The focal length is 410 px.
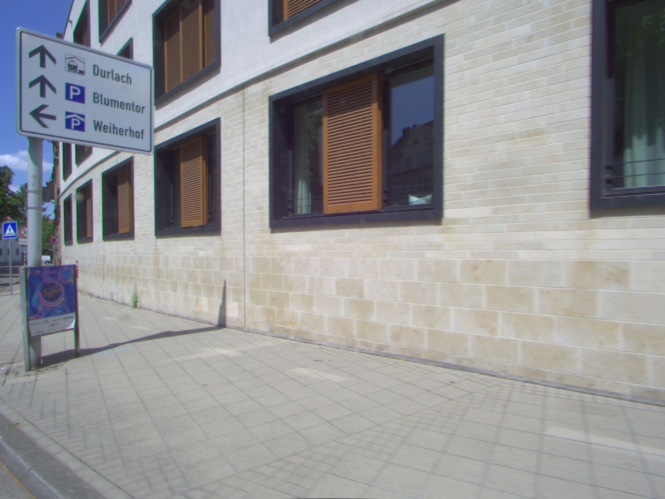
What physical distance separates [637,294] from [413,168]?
682 centimetres

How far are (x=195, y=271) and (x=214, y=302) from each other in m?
0.91

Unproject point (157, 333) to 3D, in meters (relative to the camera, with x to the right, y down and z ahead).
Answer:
(-3.07, 1.42, 7.09)

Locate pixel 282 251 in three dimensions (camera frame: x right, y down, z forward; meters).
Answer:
(-0.80, 0.03, 6.55)

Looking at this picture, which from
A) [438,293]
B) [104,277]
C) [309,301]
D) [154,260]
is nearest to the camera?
[438,293]

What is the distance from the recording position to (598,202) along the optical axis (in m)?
3.86

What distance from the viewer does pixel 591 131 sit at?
12.9ft

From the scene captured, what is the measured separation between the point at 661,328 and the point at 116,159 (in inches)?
507

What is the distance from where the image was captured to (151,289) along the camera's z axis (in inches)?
396

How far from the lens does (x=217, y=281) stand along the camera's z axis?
310 inches

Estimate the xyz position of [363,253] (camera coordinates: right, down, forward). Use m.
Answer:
(0.42, 0.06, 5.54)

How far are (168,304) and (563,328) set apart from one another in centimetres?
811

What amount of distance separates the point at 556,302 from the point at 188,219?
7.46 metres

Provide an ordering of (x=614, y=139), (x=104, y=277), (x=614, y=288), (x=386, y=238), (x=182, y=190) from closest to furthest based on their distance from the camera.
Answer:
(x=614, y=288) < (x=614, y=139) < (x=386, y=238) < (x=182, y=190) < (x=104, y=277)

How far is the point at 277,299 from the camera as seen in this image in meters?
6.62

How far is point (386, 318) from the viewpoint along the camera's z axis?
5.31m

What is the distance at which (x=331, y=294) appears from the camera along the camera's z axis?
589cm

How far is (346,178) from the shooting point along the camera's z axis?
19.5ft

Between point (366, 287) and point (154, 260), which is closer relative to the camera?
point (366, 287)

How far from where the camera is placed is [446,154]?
4.80m

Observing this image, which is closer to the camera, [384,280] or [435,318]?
[435,318]

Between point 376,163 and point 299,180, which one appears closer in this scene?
point 376,163

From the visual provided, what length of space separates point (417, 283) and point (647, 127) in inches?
110
